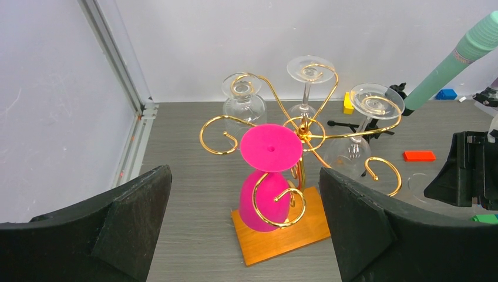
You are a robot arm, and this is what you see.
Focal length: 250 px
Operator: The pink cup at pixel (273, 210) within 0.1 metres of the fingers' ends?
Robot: No
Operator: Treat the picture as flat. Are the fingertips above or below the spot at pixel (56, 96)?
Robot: Below
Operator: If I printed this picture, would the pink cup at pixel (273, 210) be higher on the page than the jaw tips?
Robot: No
